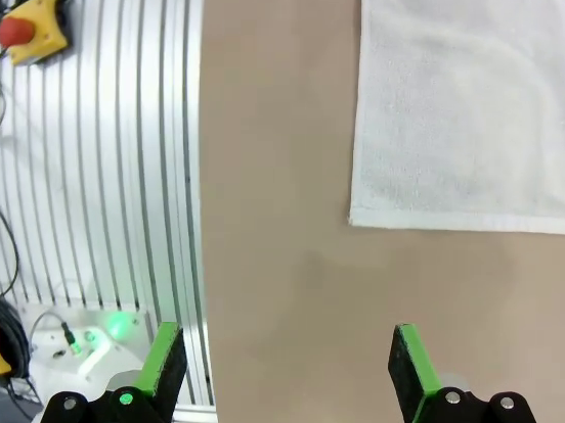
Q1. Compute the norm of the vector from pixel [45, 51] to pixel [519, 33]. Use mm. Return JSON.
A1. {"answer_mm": 530}

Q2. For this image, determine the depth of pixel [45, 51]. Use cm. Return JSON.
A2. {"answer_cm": 36.8}

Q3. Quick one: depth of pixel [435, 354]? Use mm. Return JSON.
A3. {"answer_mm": 348}

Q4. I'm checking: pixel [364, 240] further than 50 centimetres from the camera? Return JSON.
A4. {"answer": false}

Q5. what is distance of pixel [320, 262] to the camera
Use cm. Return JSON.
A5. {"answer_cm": 32.4}

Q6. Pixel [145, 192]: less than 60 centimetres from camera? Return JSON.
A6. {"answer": true}

